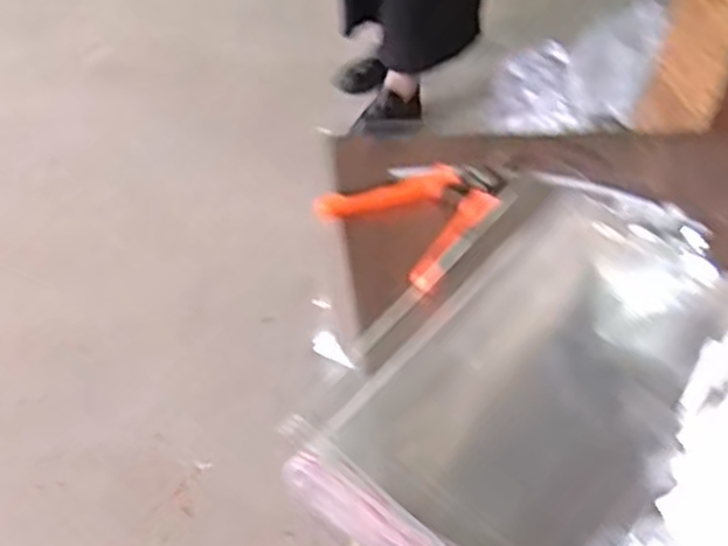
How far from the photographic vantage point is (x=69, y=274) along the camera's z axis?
5.536 feet

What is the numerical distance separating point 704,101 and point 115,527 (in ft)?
3.918

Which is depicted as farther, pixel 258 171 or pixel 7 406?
pixel 258 171

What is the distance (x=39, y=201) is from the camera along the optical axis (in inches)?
72.81

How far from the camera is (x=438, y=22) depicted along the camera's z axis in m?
2.079

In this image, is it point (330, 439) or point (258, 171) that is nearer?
point (330, 439)

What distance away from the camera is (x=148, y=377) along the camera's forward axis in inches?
57.92

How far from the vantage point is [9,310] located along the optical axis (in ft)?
5.263

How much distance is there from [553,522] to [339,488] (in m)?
0.132

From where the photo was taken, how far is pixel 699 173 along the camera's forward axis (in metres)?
0.821

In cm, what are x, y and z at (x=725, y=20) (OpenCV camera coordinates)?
(59.9, -41.8, 138.6)

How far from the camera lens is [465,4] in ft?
6.856

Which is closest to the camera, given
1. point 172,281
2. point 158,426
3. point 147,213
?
point 158,426

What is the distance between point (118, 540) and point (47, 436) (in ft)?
0.804

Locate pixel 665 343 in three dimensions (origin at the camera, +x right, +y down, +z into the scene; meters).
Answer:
(0.213, 0.049, 0.580)

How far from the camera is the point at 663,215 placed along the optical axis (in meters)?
0.730

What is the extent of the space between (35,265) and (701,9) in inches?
52.88

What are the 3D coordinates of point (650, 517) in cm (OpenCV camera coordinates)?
(17.2, 14.7, 49.0)

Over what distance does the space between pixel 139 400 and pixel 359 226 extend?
862 millimetres

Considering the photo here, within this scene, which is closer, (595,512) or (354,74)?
(595,512)

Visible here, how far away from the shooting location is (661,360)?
1.880ft

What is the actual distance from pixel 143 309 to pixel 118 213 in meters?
0.318

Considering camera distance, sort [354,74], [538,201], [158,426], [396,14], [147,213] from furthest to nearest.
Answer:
1. [354,74]
2. [396,14]
3. [147,213]
4. [158,426]
5. [538,201]
